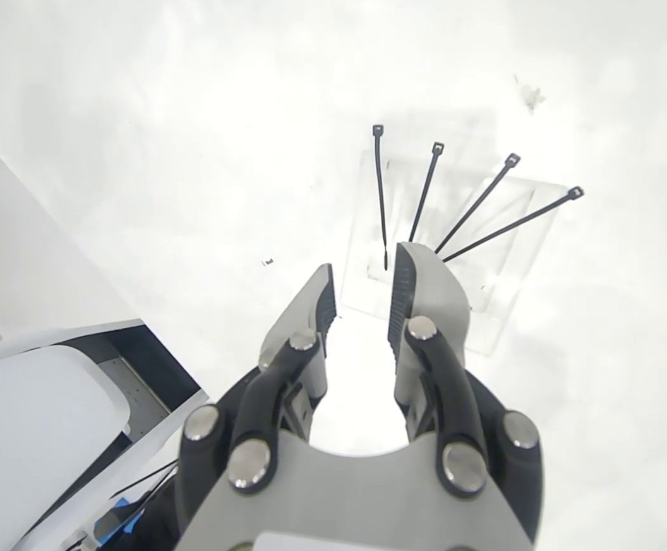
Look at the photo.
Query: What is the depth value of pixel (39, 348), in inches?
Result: Around 15.4 inches.
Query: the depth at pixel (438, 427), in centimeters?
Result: Around 6.2 centimeters.
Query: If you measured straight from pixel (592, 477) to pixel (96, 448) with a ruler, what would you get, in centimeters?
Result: Around 48.5 centimeters.
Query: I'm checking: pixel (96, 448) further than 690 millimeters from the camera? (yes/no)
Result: No.
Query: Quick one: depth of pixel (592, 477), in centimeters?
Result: Around 18.4 centimeters.
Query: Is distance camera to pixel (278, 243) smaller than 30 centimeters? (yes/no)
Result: Yes.
